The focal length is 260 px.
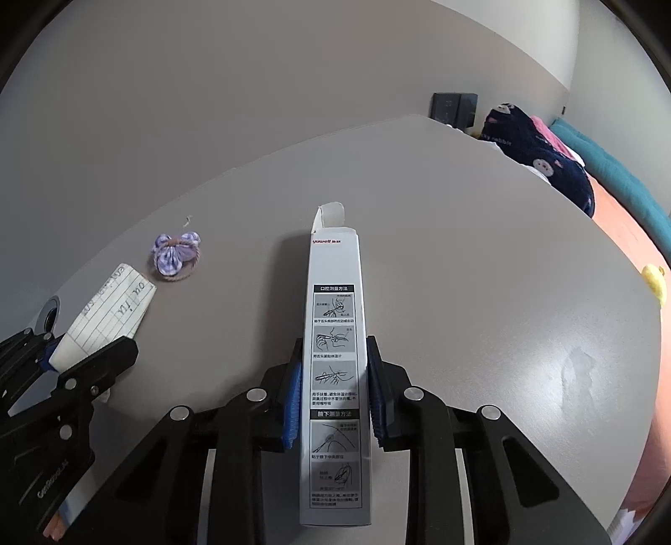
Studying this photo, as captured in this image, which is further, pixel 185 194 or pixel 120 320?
pixel 185 194

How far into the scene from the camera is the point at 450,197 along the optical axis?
0.682 feet

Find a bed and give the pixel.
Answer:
(620,235)

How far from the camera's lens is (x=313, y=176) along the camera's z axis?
227 millimetres

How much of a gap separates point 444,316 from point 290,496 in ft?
0.42

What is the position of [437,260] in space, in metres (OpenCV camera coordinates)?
(0.069, -0.014, 0.165)

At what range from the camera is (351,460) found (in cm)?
7.7

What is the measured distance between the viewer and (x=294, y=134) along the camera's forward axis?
26.4cm

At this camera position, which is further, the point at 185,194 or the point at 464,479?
the point at 185,194

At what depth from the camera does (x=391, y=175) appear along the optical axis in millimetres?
226

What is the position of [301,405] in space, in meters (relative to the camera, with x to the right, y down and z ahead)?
(-0.013, 0.047, 0.090)

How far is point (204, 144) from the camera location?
0.20 metres

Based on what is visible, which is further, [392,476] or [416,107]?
[416,107]

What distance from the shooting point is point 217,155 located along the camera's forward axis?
223 mm

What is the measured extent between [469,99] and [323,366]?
58.3 cm

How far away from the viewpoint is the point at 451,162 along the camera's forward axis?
248 millimetres

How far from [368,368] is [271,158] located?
0.803 ft

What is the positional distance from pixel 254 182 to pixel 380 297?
0.545ft
